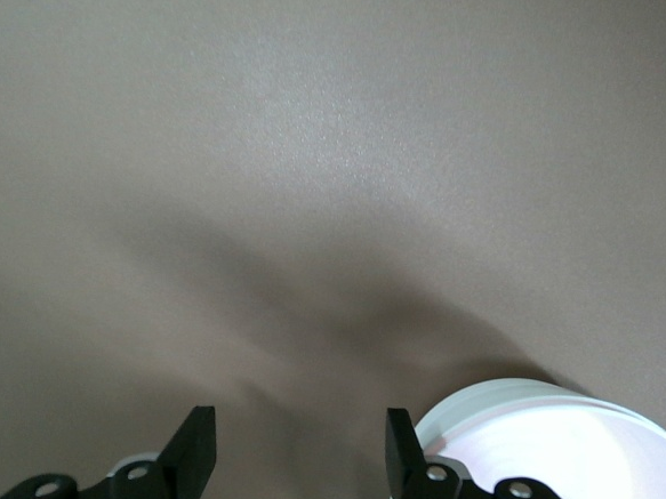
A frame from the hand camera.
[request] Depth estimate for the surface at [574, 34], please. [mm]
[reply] 181 millimeters
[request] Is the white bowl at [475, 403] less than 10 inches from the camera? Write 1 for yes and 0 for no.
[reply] 1
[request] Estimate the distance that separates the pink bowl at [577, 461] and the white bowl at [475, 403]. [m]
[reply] 0.062 meters
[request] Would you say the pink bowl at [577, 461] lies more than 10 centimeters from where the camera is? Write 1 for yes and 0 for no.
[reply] 1
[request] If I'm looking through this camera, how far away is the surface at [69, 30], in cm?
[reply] 18.5 centimeters
